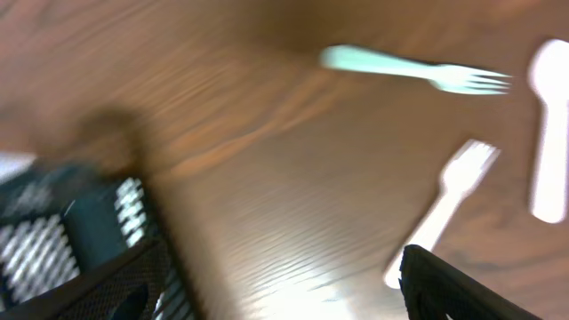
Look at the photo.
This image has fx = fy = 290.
If the gripper's lateral error is its position minus the fork seen at <467, 167>'s, with leftward positive in the camera view, is that error negative or positive? Positive.
In the camera's view, which way, left or right, should the white utensil handle seen at <425, 236> be pushed to move it away from the gripper? Right.
If the camera turned toward the fork seen at <467, 167> and badly overshot, from which edge of the view would the fork seen at <467, 167> leave, left or right? Left.
